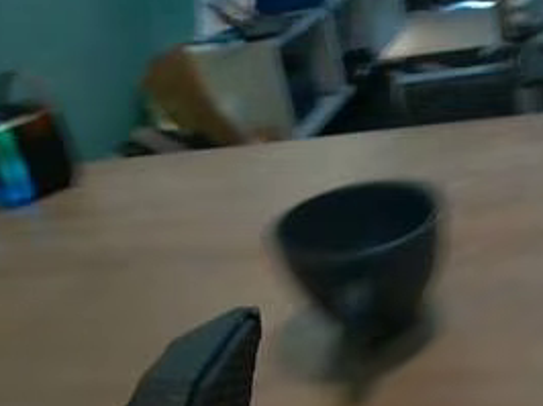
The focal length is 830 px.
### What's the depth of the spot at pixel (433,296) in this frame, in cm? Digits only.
45.2

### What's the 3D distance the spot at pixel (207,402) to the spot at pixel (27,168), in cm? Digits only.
75.8

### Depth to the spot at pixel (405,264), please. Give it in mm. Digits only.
389

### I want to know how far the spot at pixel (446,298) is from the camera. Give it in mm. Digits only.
447

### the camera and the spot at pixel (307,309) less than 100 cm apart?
yep

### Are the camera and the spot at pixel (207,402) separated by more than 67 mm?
yep

